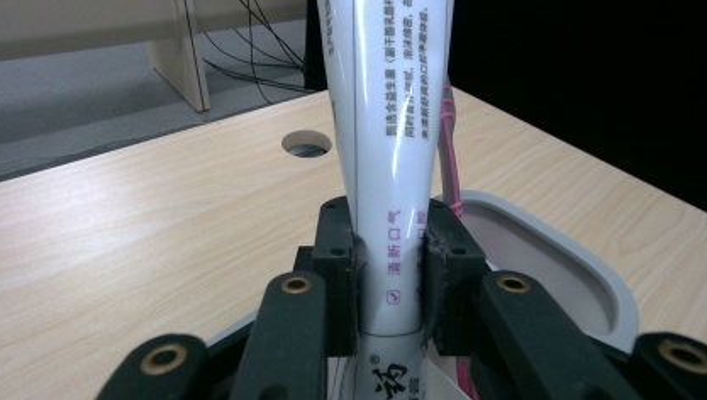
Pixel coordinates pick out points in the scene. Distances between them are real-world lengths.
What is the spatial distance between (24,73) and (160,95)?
0.67 meters

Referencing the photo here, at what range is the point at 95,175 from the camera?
1.003 ft

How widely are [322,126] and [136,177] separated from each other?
0.611 feet

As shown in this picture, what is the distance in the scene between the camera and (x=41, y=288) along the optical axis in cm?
22.4

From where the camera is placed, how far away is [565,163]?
0.39 metres

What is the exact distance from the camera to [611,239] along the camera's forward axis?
309 millimetres

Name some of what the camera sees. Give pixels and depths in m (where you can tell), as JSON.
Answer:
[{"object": "white toothpaste tube", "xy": [387, 150], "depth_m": 0.085}, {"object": "white rounded holder", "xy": [578, 277], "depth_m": 0.132}, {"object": "pink toothbrush", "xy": [451, 150]}]

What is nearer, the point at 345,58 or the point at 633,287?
the point at 345,58

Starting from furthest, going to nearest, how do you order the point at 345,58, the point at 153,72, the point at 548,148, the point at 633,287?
the point at 153,72 > the point at 548,148 > the point at 633,287 > the point at 345,58

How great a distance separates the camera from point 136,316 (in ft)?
0.71

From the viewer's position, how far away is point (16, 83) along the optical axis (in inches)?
64.75

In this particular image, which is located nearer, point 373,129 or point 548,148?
point 373,129

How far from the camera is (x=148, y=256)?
25.0 cm

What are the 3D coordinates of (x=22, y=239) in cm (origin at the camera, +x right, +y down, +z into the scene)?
(-22.7, 2.7, 25.0)

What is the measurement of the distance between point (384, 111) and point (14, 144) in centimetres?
177.5

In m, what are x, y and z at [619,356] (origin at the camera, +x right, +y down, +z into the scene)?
(0.045, 0.027, 0.062)

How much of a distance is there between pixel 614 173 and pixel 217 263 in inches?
15.63

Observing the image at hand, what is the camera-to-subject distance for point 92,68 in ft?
6.01
